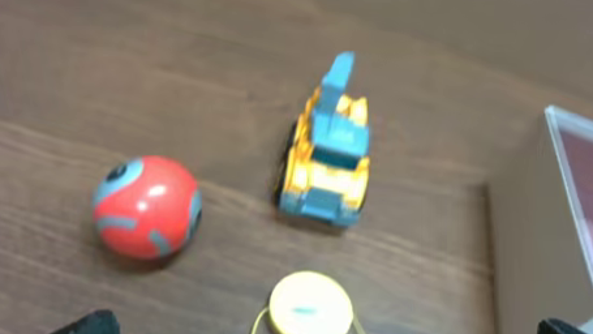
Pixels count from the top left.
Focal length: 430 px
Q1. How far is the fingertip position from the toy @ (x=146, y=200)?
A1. The straight-line distance between the gripper tips and the toy @ (x=146, y=200) is 15.8 cm.

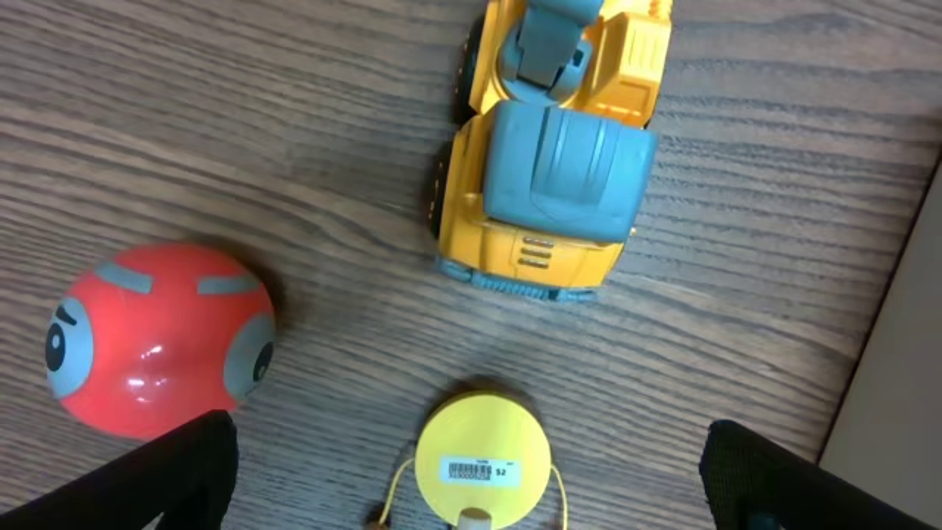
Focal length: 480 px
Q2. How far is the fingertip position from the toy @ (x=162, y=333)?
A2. The straight-line distance between the gripper tips and the toy @ (x=162, y=333) is 8.4 cm.

